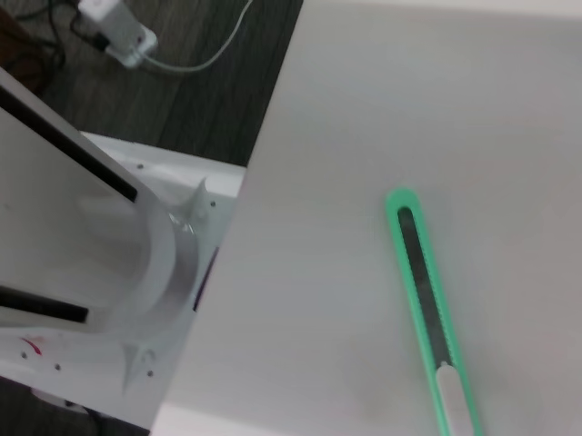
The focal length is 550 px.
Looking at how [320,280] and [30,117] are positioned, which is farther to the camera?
[30,117]

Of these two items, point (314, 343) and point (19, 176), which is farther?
point (19, 176)

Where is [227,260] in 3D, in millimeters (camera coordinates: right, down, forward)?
(-33, 19, 258)

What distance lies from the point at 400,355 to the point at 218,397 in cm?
8.0

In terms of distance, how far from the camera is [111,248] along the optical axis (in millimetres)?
583

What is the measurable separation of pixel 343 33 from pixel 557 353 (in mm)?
184

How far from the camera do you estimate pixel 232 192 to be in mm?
741

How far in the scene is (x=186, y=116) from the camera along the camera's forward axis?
1.136 metres

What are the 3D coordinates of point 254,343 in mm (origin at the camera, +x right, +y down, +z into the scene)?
(-19, 55, 244)

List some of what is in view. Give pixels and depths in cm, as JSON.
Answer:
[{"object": "power strip", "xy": [113, 27], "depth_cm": 110.2}]

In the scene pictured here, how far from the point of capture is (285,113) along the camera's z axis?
0.916ft

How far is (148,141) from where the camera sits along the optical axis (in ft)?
3.710

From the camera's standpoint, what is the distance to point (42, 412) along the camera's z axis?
104.1 cm

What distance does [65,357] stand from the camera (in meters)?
0.729

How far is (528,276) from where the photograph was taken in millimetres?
235

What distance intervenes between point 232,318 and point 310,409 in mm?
52

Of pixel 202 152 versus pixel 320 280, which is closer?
pixel 320 280

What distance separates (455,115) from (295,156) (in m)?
0.079
